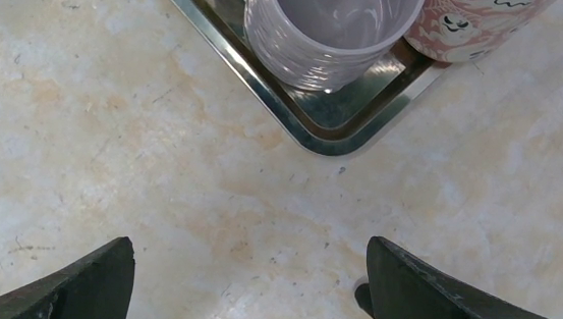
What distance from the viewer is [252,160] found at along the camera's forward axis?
321 millimetres

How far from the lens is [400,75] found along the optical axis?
33.1cm

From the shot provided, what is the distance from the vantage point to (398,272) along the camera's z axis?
11.8cm

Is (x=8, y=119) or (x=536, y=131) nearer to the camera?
(x=8, y=119)

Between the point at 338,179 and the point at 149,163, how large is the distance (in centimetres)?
13.8

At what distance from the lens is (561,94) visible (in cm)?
35.0

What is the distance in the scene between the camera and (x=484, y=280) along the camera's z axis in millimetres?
344

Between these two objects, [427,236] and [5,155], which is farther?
[427,236]

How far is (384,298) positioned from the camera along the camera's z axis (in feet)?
0.423

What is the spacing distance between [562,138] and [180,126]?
29.3 centimetres

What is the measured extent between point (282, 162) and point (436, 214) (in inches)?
4.90

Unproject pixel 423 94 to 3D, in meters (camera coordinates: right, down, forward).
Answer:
(0.105, -0.048, 0.336)

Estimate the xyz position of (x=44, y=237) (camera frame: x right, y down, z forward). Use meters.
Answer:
(-0.170, 0.056, 0.303)

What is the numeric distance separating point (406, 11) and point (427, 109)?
4.03 inches

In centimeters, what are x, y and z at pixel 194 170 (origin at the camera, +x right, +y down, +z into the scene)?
(-6.3, 0.8, 31.6)

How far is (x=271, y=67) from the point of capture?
0.309 m

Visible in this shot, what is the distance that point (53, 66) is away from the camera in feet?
0.995

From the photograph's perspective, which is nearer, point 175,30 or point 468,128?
point 175,30

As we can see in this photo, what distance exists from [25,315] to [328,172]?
264 millimetres

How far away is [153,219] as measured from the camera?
0.312m

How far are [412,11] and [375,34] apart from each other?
82mm
